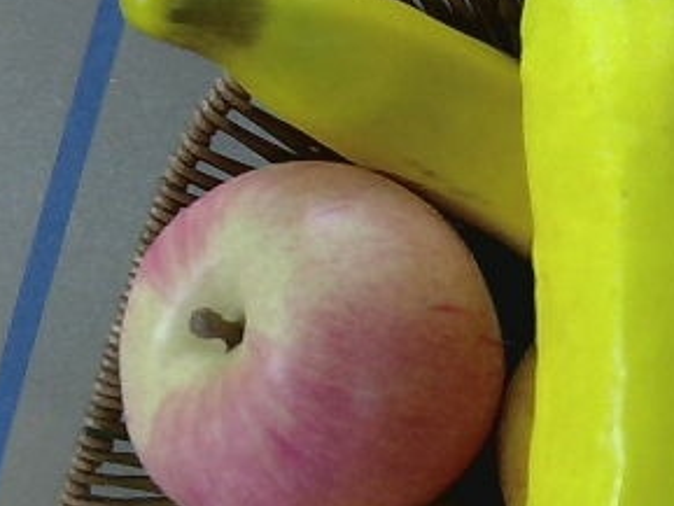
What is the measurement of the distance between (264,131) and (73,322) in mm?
98

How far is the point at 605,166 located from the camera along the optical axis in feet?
0.598

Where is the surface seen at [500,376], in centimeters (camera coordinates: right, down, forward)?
(3.5, 2.7, 23.1)

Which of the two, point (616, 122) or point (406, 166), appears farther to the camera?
point (406, 166)

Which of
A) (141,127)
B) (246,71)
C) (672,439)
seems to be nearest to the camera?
(672,439)

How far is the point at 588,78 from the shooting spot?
190mm

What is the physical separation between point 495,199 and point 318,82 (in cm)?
4.5

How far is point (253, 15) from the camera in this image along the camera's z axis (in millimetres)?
209

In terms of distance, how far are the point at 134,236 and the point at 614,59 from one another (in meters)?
0.177

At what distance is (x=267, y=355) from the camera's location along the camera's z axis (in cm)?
21.1

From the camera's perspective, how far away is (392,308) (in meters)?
0.209

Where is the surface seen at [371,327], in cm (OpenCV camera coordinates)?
(0.7, 1.4, 20.8)

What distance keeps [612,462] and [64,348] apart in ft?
0.679

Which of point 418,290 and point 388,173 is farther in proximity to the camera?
point 388,173

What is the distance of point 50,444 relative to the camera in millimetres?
336

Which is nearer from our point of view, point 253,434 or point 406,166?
point 253,434

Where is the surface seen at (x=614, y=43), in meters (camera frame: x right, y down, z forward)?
(0.050, -0.038, 0.190)

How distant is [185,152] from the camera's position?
270 mm

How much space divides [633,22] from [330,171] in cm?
7.2

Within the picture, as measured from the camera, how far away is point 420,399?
0.689 ft

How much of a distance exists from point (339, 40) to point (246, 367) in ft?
0.224

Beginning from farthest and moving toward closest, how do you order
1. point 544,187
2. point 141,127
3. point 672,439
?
point 141,127 > point 544,187 > point 672,439

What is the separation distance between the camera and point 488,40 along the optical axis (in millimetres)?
263
